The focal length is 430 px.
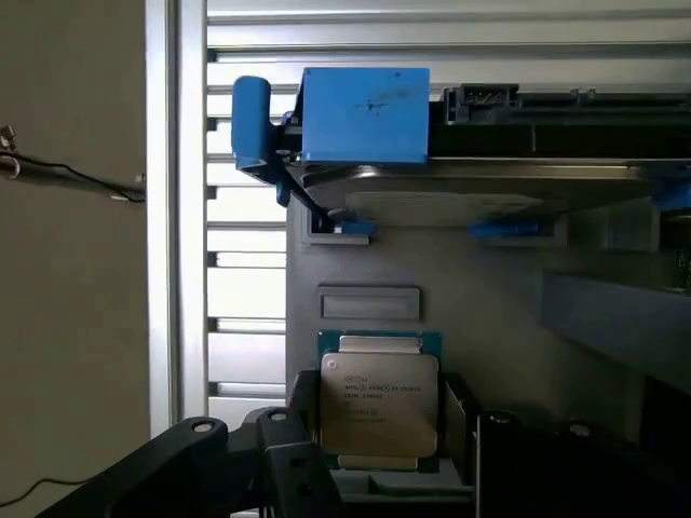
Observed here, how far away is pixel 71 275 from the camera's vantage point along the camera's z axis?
43.01 inches

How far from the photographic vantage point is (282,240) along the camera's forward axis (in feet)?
0.805

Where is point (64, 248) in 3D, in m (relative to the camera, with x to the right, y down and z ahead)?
(-0.728, -0.040, 1.091)

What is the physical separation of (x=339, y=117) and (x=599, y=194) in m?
0.078

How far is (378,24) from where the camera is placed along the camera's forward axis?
0.237m

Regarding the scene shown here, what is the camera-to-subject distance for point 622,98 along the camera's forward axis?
8.7cm

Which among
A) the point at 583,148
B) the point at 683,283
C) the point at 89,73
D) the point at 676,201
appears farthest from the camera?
the point at 89,73

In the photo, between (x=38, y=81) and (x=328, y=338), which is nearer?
(x=328, y=338)

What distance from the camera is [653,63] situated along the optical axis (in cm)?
23.0

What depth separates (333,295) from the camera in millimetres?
229

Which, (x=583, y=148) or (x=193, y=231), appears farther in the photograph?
(x=193, y=231)

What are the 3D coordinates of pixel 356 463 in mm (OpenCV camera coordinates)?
(4, 63, 134)

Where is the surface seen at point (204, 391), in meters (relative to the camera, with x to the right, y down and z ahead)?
(-0.083, 0.076, 0.252)

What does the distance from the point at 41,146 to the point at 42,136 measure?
0.025 metres

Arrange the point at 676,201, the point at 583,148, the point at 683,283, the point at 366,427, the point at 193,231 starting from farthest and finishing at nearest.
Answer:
the point at 193,231 > the point at 683,283 > the point at 366,427 > the point at 676,201 > the point at 583,148

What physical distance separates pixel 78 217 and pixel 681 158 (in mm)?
1254

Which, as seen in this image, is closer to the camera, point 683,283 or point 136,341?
point 683,283

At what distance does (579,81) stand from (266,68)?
17.6 centimetres

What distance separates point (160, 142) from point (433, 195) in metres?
0.187

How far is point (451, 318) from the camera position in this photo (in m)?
0.236

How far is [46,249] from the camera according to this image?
43.14 inches

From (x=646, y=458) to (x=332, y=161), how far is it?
0.086 m

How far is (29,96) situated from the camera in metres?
1.100
